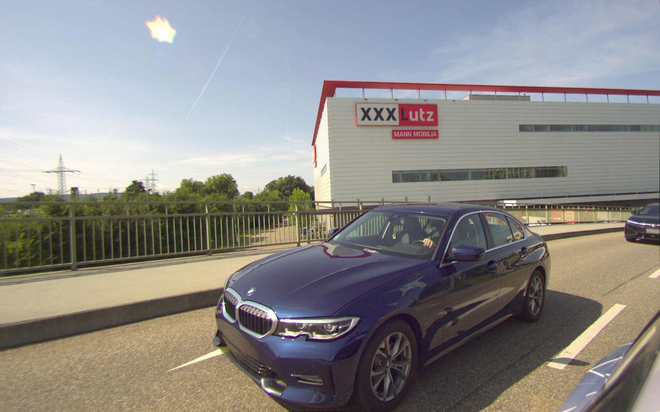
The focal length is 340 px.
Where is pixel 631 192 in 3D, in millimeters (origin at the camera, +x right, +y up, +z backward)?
(68551, 2017, -76447)

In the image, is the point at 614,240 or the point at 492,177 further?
the point at 492,177

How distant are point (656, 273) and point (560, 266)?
5.72ft

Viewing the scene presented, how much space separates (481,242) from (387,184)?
221ft

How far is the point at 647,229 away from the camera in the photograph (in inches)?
492

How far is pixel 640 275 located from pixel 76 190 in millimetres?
34200

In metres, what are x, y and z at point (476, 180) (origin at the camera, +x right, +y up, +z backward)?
(32.96, 4.53, -74.36)

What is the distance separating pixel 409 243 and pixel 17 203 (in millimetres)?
6410

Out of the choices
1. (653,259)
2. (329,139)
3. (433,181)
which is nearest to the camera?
(653,259)

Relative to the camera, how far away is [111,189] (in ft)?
87.7

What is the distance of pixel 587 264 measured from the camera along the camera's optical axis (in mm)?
7923

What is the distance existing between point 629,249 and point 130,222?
30.5m

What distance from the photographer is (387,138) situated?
70.4 m

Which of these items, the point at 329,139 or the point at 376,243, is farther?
the point at 329,139

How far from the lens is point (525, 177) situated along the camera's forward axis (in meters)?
76.8

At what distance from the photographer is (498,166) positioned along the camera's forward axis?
75.5m

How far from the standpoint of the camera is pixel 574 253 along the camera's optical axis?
31.3 ft

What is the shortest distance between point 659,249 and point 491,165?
69.8 metres

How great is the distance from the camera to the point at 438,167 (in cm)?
7266

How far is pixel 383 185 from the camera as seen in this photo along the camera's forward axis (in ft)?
230

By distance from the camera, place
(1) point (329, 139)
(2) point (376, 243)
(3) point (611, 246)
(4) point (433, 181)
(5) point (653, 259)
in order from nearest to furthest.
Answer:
(2) point (376, 243) < (5) point (653, 259) < (3) point (611, 246) < (1) point (329, 139) < (4) point (433, 181)

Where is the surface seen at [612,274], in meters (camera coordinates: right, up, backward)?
(5.80, -1.42, -6.91)

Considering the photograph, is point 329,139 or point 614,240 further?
point 329,139
